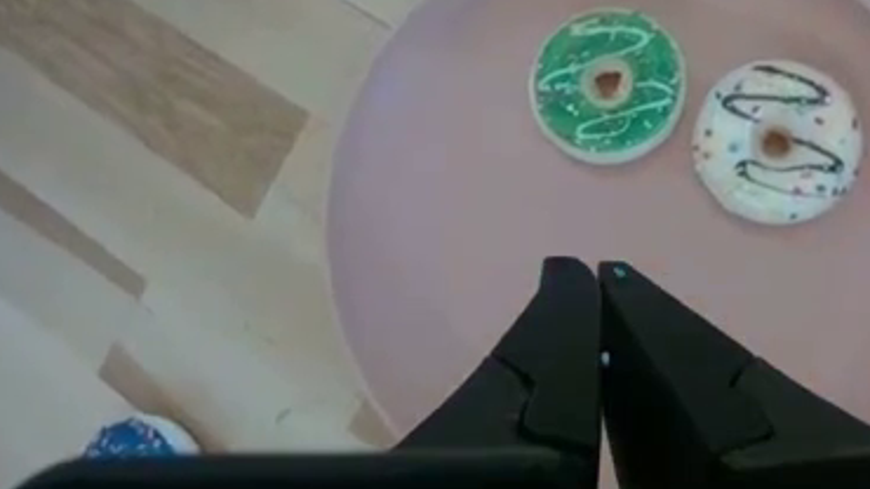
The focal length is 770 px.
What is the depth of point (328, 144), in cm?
28.5
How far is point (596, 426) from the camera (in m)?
0.063
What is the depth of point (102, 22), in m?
0.313
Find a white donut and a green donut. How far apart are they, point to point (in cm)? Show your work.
White donut: pixel (779, 139), depth ~ 22.6 cm
Green donut: pixel (610, 69), depth ~ 24.1 cm
Offset across the image ~ 5.4 cm
Depth offset = 24.1 - 22.6 = 1.5 cm
Distance = sqrt(offset across the image**2 + depth offset**2) = sqrt(5.4**2 + 1.5**2) = 5.6 cm
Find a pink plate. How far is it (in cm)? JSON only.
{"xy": [464, 201], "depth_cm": 26.4}
